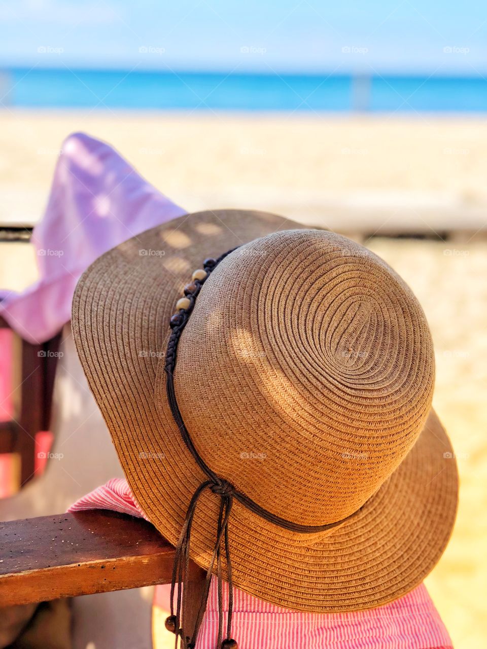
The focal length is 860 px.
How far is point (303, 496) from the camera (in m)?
0.586
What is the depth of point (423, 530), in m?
0.681
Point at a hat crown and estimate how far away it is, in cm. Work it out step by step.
Pixel: (304, 372)
Opposite edges: (302, 232), (307, 523)
Span in pixels = √((307 − 302)² + (523 − 232)²) = 291 px
Physical span ≈ 19.6 cm
Depth = focal length × physical span ÷ span in pixels = 860 × 19.6 ÷ 291 = 57.9 cm
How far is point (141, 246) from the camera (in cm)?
72.2
